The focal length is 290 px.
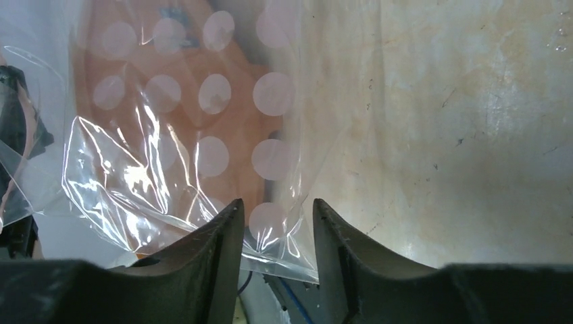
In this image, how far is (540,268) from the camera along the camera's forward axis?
3.3 centimetres

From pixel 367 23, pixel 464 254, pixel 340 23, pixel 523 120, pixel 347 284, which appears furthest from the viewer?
pixel 340 23

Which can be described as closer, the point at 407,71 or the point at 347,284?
the point at 347,284

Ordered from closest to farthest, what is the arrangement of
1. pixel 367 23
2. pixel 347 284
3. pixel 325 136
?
pixel 347 284 < pixel 367 23 < pixel 325 136

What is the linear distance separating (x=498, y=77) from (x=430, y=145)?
4.1cm

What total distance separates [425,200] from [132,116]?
0.683ft

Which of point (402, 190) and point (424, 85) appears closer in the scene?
point (424, 85)

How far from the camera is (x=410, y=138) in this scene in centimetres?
14.8

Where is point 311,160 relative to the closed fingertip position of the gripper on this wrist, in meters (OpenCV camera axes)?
(0.025, -0.024, 0.100)

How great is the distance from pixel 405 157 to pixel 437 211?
3.1cm

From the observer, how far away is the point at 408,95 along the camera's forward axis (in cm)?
14.3

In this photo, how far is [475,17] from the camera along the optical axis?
107 millimetres

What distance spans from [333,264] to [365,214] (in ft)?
0.39

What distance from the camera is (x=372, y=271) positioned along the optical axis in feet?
0.21

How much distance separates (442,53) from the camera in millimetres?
122

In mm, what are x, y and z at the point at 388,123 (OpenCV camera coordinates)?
(56, -22, 160)

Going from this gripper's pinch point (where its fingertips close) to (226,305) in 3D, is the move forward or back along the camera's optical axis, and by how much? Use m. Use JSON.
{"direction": "back", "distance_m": 0.054}

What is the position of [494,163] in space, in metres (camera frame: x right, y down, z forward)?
(0.080, 0.000, 0.111)

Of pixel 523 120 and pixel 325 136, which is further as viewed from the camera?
pixel 325 136

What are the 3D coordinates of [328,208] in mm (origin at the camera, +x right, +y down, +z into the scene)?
(19, 20, 129)

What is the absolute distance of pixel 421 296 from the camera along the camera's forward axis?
0.04 meters

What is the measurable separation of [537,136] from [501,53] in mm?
31

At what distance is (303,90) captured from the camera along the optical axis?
24.2cm

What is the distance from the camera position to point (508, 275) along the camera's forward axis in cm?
3.3

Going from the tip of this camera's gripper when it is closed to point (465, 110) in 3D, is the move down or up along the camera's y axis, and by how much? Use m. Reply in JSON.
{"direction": "up", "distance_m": 0.042}

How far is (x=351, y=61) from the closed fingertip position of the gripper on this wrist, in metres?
0.10

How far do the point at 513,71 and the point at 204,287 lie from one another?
11.9 centimetres
